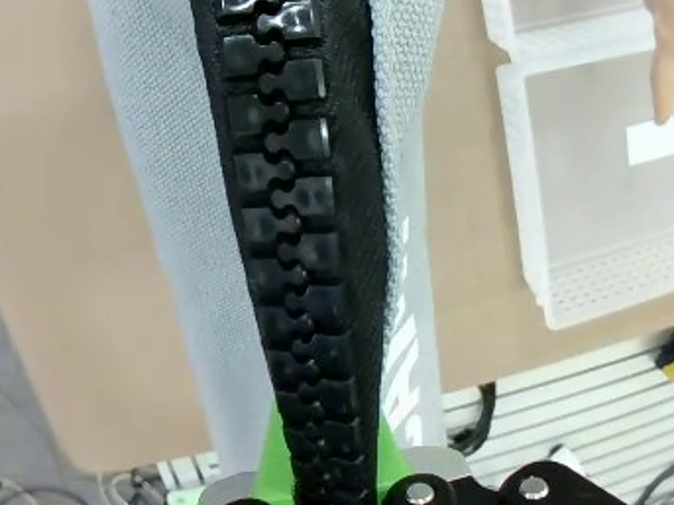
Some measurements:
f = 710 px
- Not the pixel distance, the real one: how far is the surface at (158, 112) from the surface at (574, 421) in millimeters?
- About 830 mm
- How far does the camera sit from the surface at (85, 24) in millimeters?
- About 480 mm
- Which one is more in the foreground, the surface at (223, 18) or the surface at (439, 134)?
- The surface at (223, 18)
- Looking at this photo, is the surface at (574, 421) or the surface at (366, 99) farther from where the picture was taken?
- The surface at (574, 421)
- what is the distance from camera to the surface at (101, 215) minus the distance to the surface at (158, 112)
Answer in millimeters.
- About 395 mm
